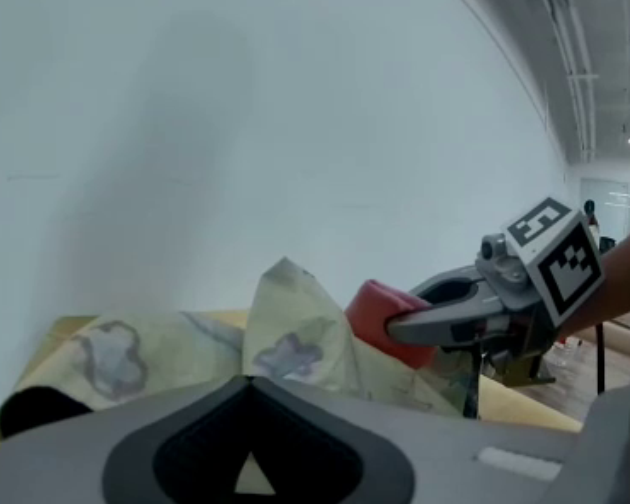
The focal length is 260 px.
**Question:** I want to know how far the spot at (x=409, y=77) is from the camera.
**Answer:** 72.1 centimetres

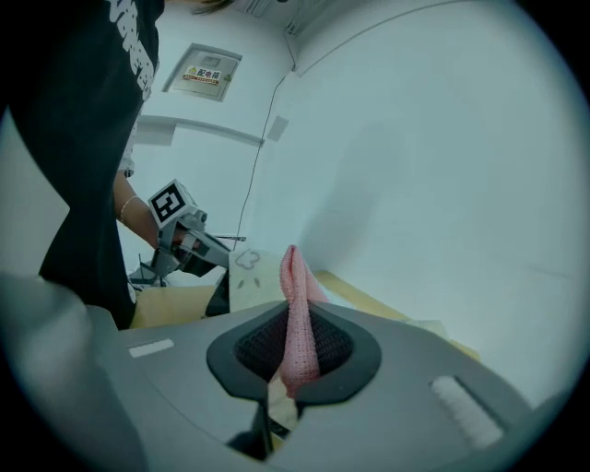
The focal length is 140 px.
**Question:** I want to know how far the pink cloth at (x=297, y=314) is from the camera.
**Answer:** 9.1 centimetres

